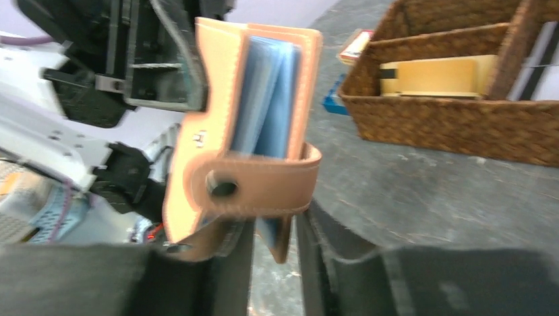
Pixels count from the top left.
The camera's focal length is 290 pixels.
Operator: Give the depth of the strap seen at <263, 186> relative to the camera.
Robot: 92 mm from the camera.
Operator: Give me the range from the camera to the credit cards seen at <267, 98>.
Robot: Around 104 mm.
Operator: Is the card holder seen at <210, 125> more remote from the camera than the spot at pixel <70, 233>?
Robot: no
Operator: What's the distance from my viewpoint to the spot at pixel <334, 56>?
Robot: 542 mm from the camera.
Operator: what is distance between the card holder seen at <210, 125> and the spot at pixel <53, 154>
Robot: About 380 mm, straight-line.
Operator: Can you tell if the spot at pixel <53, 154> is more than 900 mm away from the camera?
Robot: no
